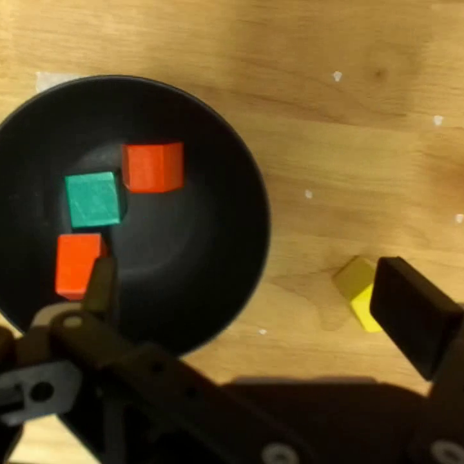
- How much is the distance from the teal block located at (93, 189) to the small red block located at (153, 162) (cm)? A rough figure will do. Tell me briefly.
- The distance is about 4cm.
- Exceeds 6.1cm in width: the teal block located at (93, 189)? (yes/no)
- No
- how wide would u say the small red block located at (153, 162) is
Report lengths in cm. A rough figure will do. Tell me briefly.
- About 4cm, judging by the image.
